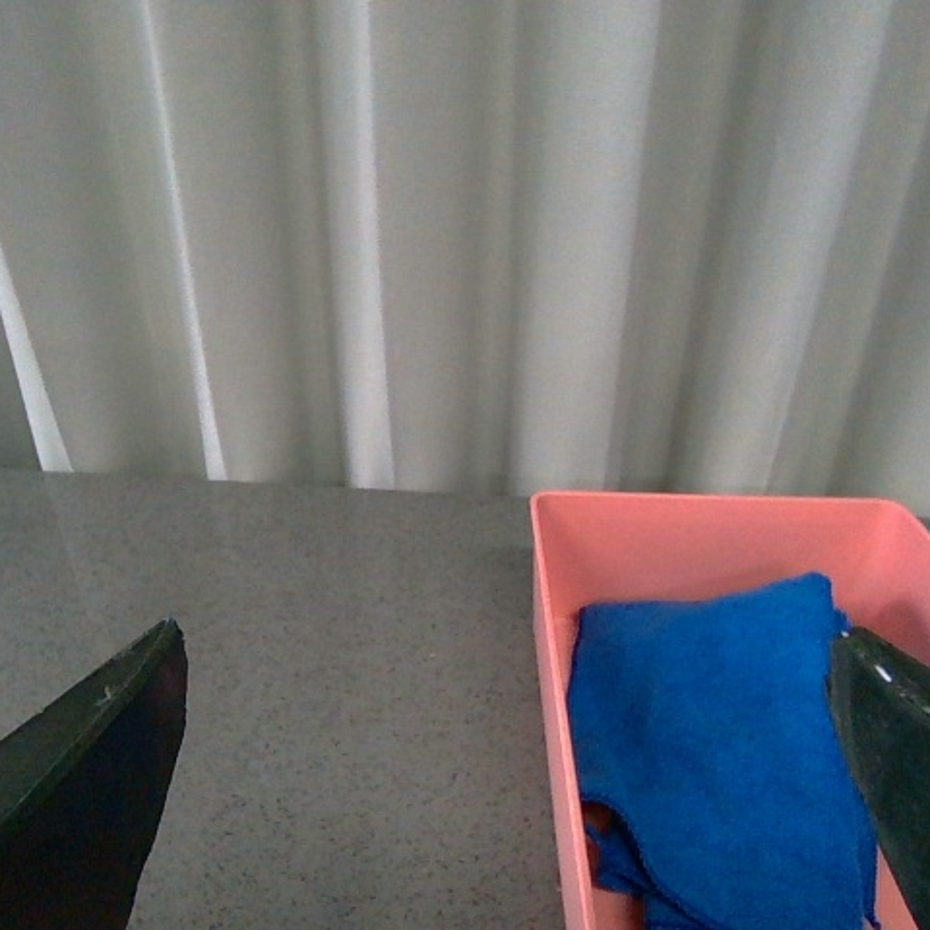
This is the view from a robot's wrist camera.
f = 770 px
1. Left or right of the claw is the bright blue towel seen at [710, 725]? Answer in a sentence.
To center on the bright blue towel seen at [710, 725], the arm must translate right.
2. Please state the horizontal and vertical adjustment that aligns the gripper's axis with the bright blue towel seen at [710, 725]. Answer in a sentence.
To center the bright blue towel seen at [710, 725] on the tool axis, the gripper moves 0.142m right and 0.254m down.
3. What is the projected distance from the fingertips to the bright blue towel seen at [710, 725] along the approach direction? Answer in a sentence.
The remaining forward travel before the fingers are even with the bright blue towel seen at [710, 725] is 0.215m.
